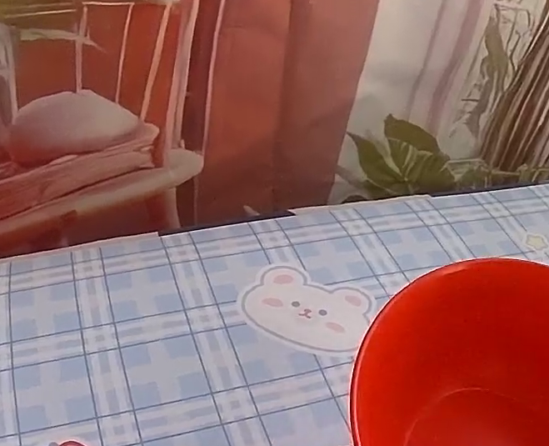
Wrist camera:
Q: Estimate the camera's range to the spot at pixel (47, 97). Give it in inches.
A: The camera is 14.9in from the spot at pixel (47, 97).
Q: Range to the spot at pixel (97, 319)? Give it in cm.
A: I'd estimate 29.2cm.
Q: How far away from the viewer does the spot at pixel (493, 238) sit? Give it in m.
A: It's about 0.376m away.
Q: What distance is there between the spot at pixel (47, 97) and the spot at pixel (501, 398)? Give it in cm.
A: About 32.4cm apart.
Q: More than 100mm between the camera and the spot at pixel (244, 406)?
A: Yes
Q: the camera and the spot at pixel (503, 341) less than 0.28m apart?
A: Yes
